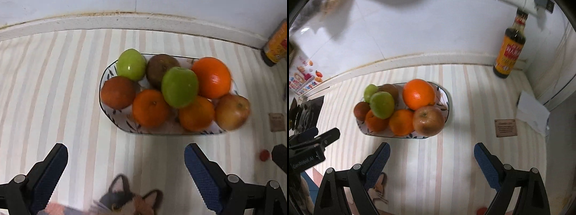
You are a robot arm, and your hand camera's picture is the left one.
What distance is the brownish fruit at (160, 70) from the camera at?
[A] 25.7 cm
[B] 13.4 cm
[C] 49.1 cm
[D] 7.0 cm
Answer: [A] 25.7 cm
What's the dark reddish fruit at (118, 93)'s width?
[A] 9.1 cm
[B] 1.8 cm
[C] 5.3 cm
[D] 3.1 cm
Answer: [C] 5.3 cm
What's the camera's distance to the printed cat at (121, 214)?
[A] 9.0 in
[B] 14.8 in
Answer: [A] 9.0 in
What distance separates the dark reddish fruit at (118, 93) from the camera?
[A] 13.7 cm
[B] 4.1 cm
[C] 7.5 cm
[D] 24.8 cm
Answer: [D] 24.8 cm
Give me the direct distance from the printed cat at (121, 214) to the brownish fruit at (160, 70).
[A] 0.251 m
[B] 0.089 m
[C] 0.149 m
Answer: [A] 0.251 m
